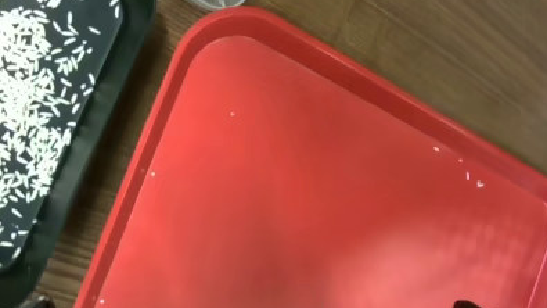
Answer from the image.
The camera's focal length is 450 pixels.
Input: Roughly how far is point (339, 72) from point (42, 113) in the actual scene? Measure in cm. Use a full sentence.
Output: Point (339, 72) and point (42, 113) sit about 18.2 centimeters from each other.
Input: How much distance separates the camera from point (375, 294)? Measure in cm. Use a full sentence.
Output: Looking through the camera, point (375, 294) is about 34.1 centimeters away.
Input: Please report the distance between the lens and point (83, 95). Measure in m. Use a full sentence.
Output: Point (83, 95) lies at roughly 0.239 meters from the camera.
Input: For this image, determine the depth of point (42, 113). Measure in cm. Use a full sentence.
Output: Along the camera's viewing axis, point (42, 113) is 23.1 centimeters out.
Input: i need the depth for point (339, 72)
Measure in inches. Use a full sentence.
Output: Point (339, 72) sits 11.9 inches from the camera.
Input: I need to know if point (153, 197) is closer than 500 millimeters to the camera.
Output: Yes.
